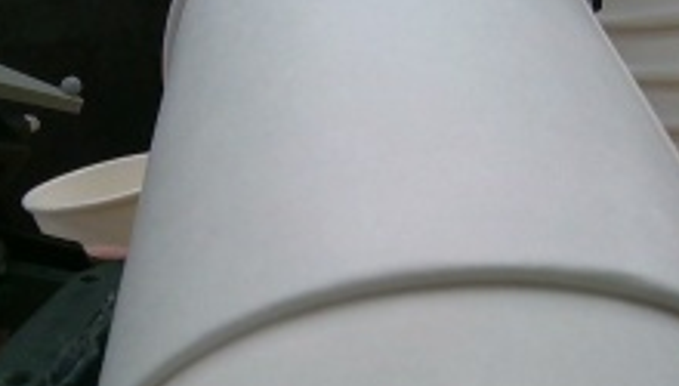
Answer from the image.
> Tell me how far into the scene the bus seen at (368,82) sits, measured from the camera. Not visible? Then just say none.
none
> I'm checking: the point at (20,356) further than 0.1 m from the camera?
no
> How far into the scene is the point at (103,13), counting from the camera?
1.209 m
